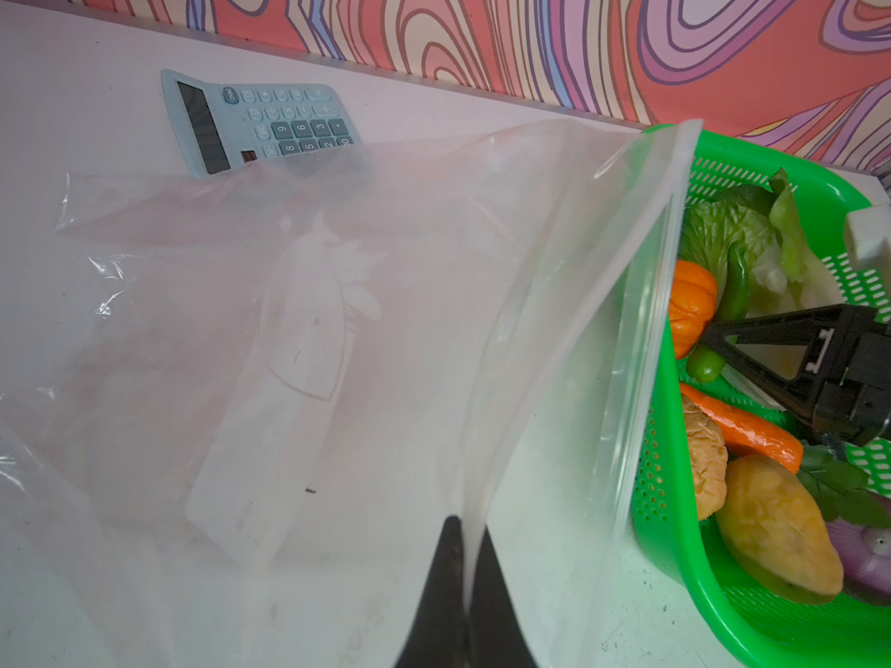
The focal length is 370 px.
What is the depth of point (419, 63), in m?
0.449
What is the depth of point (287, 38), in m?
0.421
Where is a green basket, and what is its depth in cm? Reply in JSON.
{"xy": [772, 632], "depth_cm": 21.2}
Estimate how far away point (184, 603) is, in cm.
21.8
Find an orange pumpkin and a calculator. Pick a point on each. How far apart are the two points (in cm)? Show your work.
Orange pumpkin: at (694, 293), depth ≈ 28.9 cm
Calculator: at (241, 123), depth ≈ 32.3 cm
Gap in the image plane ≈ 39.5 cm
Depth gap = 32.3 - 28.9 = 3.4 cm
Distance = √(gap in the image plane² + depth gap²) = √(39.5² + 3.4²) = 39.6 cm
